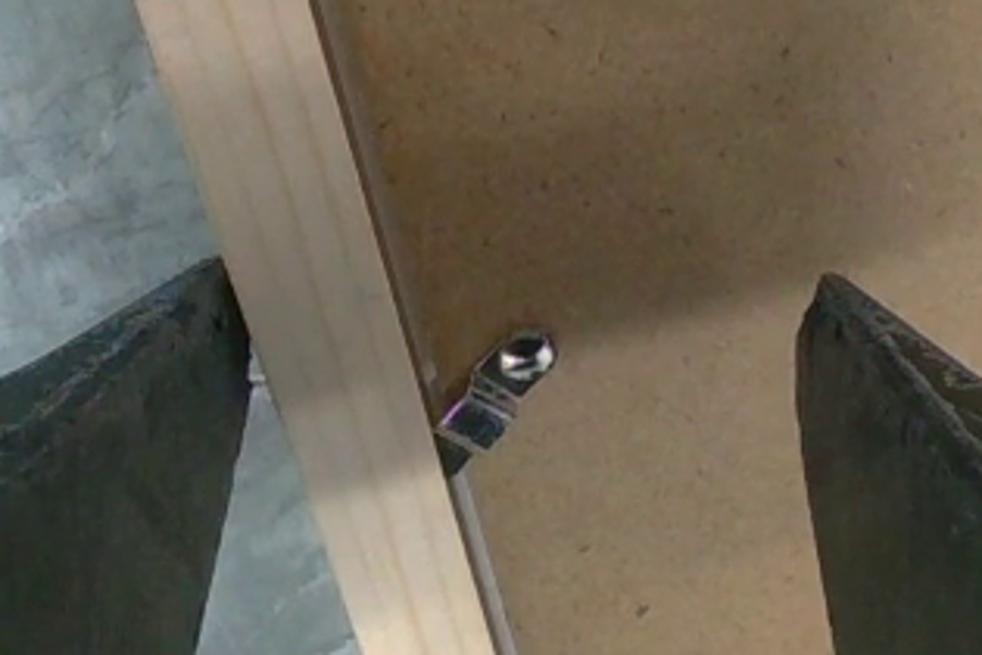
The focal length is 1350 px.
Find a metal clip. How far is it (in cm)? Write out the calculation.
Location: (509, 369)
Edge pixels: (446, 463), (540, 332)
Apparent size = sqrt((540 - 446)**2 + (463 - 332)**2) = 161 px
Physical size ~ 1.9 cm
Depth = focal length * physical size / apparent size = 1350 * 1.9 / 161 = 15.9 cm
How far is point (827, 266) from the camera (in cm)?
17.2
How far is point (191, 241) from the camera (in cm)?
15.3
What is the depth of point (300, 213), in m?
0.14
